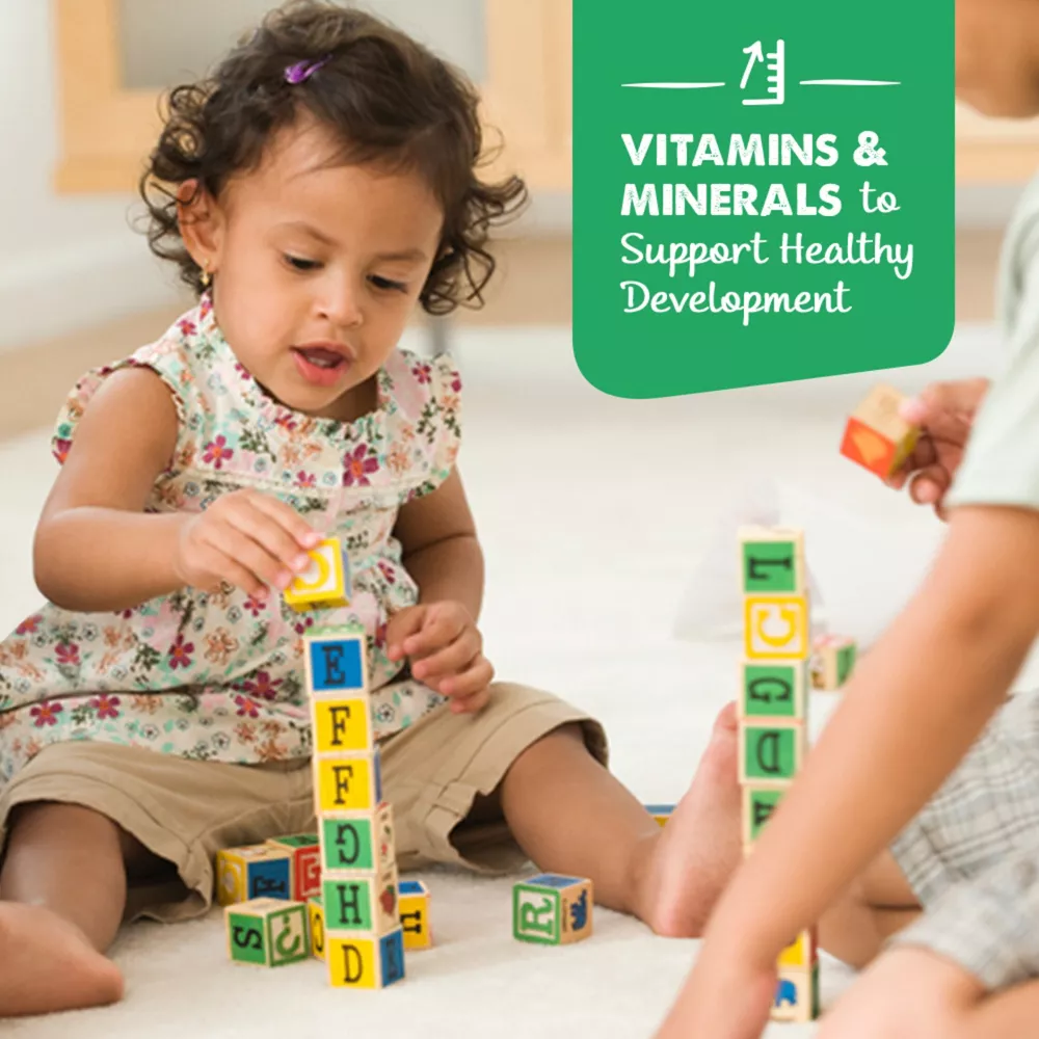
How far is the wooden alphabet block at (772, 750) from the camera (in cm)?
182.8
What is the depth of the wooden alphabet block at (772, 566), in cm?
181.8
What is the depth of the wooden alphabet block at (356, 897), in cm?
195.4
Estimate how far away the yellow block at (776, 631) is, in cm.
182.5
